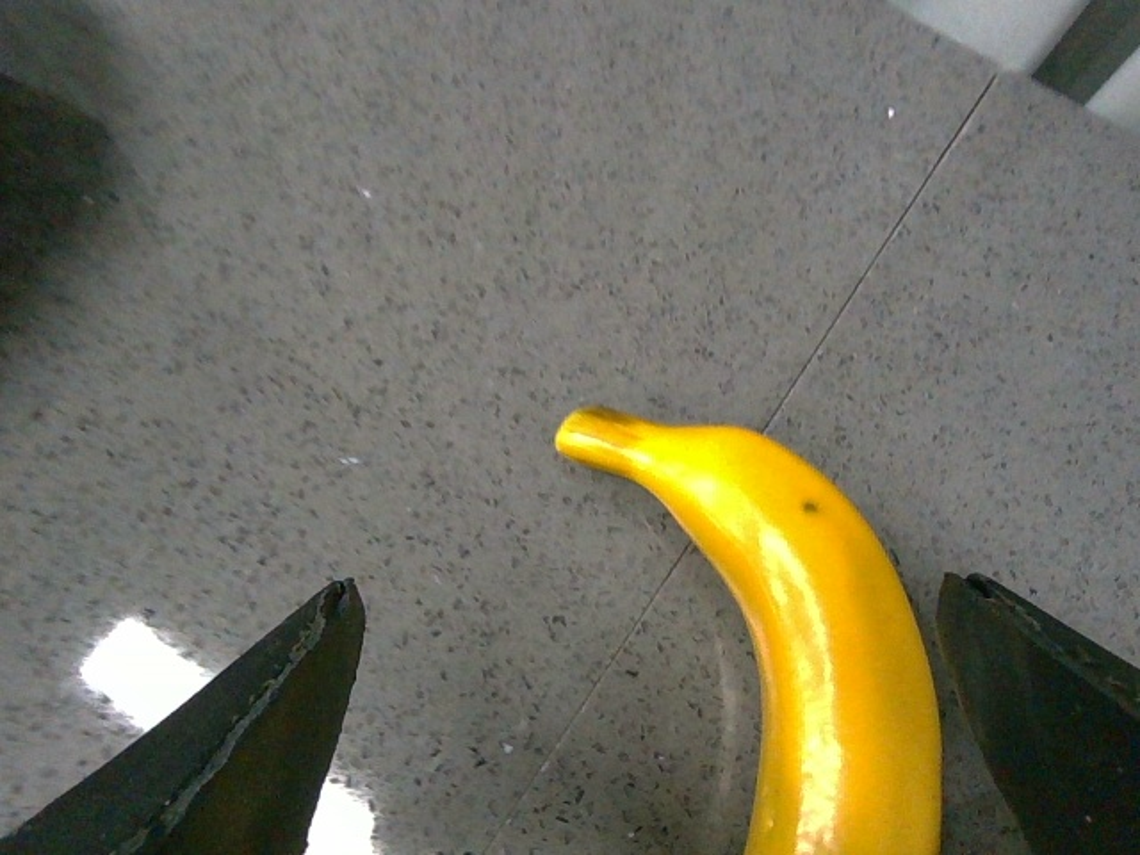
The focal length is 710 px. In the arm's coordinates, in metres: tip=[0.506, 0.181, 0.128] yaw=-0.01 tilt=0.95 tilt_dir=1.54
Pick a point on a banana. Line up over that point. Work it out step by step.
Banana: pixel (848, 779)
Spot straight below the gripper: (585, 670)
Gap right in the image ≈ 0.053 m
Gap up in the image ≈ -0.025 m
Image right, in the arm's axes = (cos(yaw), sin(yaw)) = (cos(-0.01), sin(-0.01)) = (1.000, -0.010)
Image up, in the arm's axes = (-sin(yaw), cos(yaw)) = (0.010, 1.000)
Move = gap right × image right + gap up × image up = 0.053 × (1.000, -0.010) + (-0.025) × (0.010, 1.000) = (0.053, -0.026) m
Goal = tip + move = (0.506, 0.181) + (0.053, -0.026) = (0.559, 0.155) m
Length of the move = √(0.053² + (-0.026)²) = 0.059 m
Lined up before moving (within 0.02 m)? 0.059 ≥ 0.02, so no
